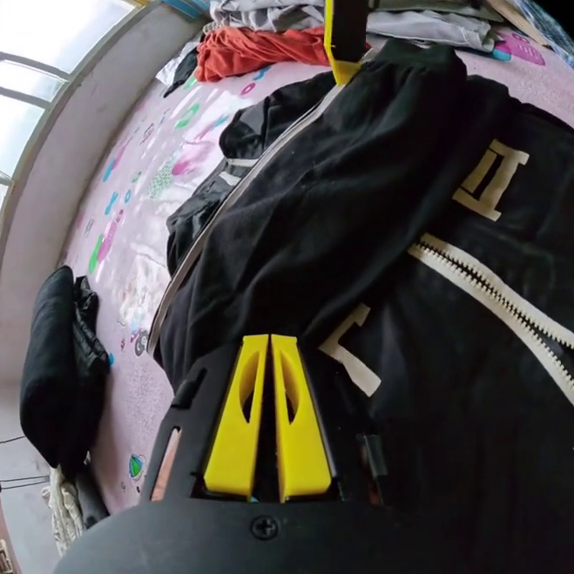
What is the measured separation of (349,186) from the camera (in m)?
0.17

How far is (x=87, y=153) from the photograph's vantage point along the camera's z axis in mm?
1175

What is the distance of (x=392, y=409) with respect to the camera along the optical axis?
153 millimetres

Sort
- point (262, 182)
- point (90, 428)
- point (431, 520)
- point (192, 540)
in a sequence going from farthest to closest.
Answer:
point (90, 428)
point (262, 182)
point (431, 520)
point (192, 540)

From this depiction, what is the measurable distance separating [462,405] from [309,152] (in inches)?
9.18

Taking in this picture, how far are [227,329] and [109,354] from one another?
44.1 centimetres

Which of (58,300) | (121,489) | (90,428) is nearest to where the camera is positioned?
(121,489)

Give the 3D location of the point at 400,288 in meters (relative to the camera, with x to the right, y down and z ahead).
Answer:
(0.082, -0.002, 0.171)

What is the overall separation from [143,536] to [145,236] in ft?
1.77

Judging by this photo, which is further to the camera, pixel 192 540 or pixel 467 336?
pixel 467 336

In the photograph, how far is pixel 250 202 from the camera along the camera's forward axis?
21.7 centimetres

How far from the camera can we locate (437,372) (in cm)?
14.4

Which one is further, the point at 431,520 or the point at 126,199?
the point at 126,199

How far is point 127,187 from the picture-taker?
0.65m

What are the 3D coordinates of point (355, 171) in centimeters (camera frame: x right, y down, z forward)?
(5.3, -9.0, 17.9)

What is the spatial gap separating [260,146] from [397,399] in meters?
0.32

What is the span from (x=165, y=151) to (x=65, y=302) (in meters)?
0.50

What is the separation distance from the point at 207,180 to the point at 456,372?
1.317ft

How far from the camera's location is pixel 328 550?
0.104 feet

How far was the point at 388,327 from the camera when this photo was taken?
0.563 feet

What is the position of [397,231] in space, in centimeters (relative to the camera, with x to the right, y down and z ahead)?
(8.1, -4.3, 17.2)

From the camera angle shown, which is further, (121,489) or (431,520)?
(121,489)

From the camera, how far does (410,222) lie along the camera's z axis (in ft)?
0.56
